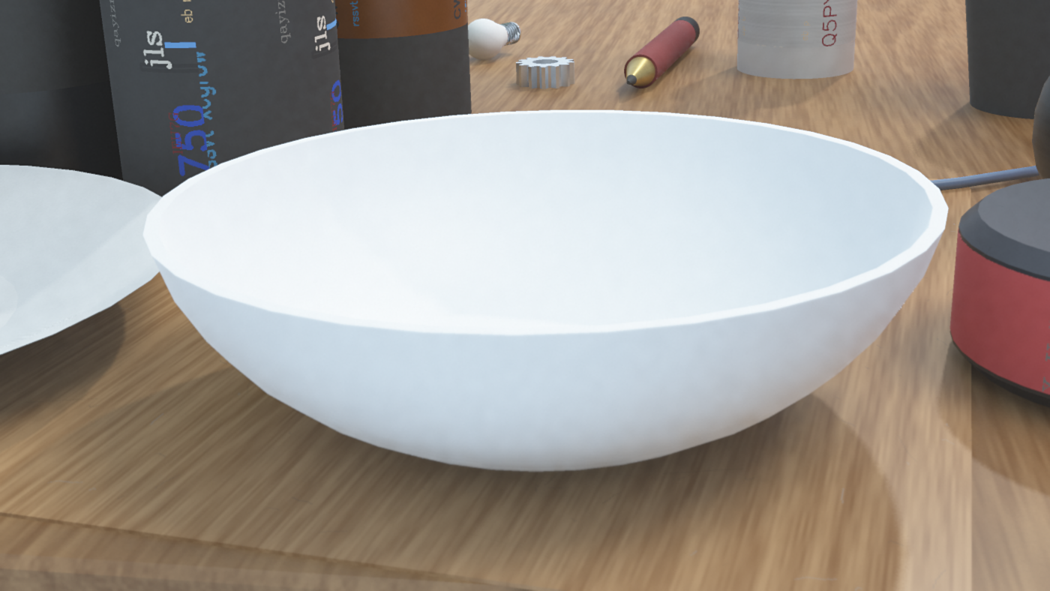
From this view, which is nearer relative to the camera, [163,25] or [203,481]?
[203,481]

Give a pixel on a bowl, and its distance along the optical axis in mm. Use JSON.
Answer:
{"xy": [547, 261], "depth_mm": 366}

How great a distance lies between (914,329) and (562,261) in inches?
3.64

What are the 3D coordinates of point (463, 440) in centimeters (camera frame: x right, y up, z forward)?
(-1.1, -2.6, 24.4)

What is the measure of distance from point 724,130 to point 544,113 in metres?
0.050

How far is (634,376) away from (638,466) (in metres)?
0.057

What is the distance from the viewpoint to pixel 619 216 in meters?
0.370

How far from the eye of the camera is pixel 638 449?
0.251m

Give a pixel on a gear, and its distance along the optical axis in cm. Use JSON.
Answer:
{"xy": [545, 72], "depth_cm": 65.3}

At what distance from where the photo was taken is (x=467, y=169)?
0.374 meters

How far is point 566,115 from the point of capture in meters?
0.377

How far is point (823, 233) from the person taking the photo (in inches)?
13.06

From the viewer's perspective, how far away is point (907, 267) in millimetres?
251

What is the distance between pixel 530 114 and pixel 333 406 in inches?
5.96

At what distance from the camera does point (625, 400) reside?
9.14 inches

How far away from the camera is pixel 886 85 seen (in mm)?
641

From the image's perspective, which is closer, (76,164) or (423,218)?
(423,218)

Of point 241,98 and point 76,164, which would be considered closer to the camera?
point 241,98

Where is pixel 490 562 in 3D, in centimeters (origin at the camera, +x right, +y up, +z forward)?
(-0.6, -4.8, 24.7)
